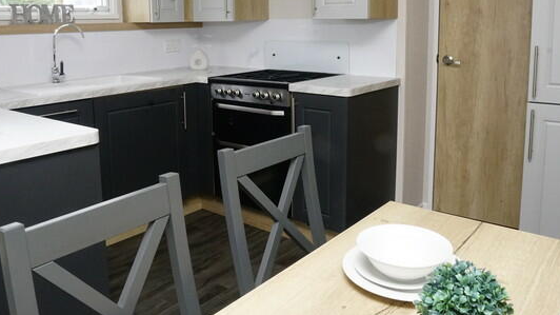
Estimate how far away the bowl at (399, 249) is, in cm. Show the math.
Opposite edges: (355, 248), (454, 248)
True size ≈ 18.3 cm
Size in the image = 454 - 355 = 99 px
Focal length ≈ 480 px
Depth = focal length × true size / size in the image = 480 × 18.3 / 99 = 88.7 cm
